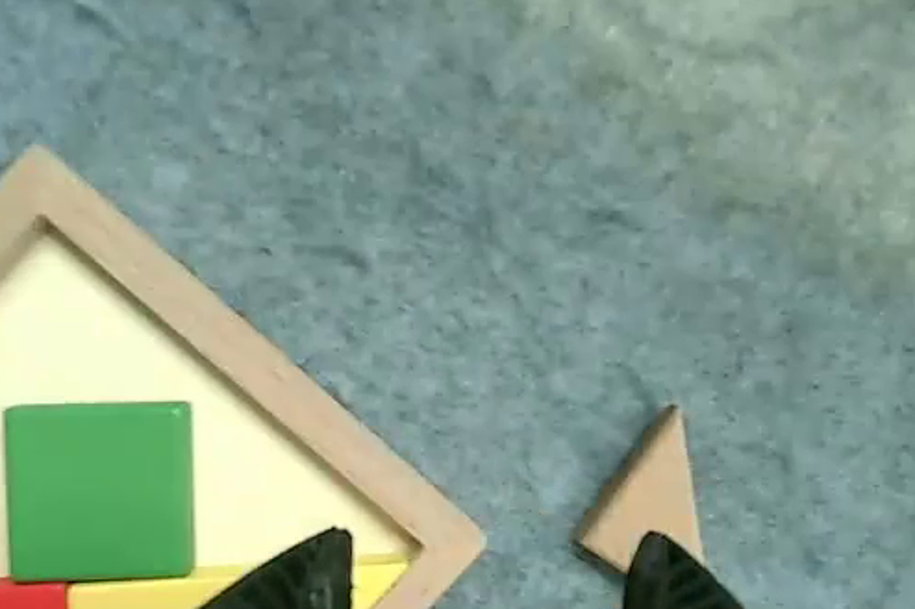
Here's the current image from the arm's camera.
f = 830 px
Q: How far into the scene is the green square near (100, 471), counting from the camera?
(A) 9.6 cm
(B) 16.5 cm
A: B
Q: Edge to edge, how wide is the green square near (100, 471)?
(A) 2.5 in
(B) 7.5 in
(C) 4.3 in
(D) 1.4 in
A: D
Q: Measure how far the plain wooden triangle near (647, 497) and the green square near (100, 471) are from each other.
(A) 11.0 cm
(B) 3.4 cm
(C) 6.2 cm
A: A
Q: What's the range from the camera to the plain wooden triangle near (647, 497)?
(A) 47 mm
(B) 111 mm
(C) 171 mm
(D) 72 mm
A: C
